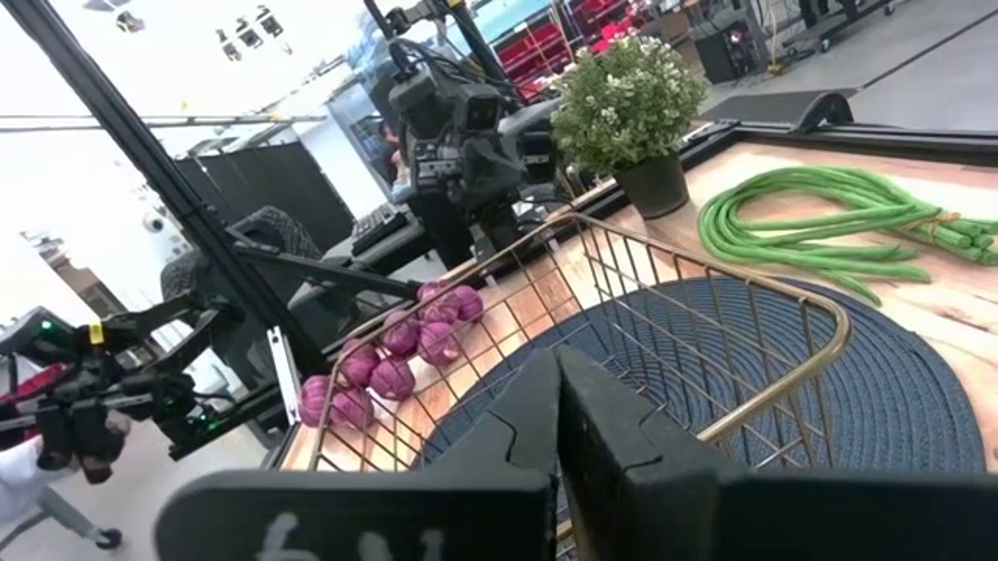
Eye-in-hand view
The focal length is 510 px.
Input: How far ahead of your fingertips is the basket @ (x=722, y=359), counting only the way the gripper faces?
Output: 202 millimeters.
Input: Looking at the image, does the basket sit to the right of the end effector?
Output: Yes.
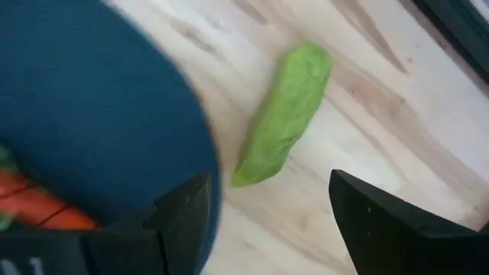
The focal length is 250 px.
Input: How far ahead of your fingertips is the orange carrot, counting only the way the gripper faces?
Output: 64 millimeters.
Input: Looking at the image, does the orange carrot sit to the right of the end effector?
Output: No.
